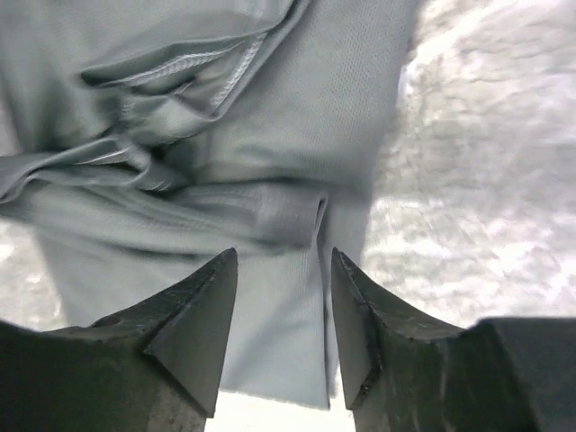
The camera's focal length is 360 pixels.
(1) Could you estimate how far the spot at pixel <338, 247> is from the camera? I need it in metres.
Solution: Around 0.199 metres.
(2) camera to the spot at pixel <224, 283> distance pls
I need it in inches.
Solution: Around 4.8 inches.
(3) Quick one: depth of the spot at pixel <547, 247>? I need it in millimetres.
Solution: Around 175 millimetres.
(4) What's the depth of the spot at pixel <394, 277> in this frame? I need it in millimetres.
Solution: Around 201 millimetres.
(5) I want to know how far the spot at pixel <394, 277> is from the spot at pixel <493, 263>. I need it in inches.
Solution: Around 2.0 inches.
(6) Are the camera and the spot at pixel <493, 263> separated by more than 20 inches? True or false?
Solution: False.
